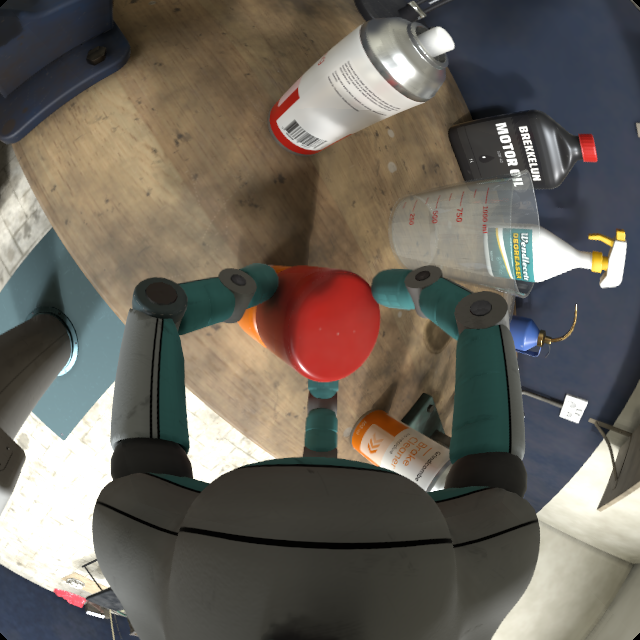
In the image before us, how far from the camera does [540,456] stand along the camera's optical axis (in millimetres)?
884

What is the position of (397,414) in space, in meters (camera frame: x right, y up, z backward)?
(0.113, -0.138, -0.367)

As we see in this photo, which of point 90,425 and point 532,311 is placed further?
point 90,425

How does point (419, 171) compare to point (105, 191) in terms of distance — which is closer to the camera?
point (105, 191)

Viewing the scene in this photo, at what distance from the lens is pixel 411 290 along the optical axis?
12.4 cm

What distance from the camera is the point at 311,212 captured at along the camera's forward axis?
23.2 centimetres

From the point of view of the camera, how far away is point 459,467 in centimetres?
5.5

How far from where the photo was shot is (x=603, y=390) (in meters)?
0.448

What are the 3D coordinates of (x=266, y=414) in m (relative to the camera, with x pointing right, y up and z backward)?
(-0.052, -0.093, -0.249)

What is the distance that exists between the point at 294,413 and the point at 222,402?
7.9 cm

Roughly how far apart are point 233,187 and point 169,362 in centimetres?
17.0

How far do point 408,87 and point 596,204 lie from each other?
0.492 m

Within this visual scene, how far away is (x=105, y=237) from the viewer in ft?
0.479

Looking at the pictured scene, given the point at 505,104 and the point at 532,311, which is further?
the point at 532,311

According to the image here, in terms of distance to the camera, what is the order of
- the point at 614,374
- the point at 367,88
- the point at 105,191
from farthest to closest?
1. the point at 614,374
2. the point at 105,191
3. the point at 367,88

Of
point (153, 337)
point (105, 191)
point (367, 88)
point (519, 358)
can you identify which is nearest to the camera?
point (153, 337)

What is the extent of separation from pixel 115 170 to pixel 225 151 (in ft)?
0.294

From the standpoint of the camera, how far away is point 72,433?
0.750 m

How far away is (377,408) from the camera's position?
13.22 inches

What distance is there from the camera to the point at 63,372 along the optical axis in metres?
0.517

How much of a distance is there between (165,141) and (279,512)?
23.3 cm

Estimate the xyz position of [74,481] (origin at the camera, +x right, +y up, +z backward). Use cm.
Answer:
(-119.9, -78.8, -74.8)

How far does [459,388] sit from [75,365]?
89.0 centimetres
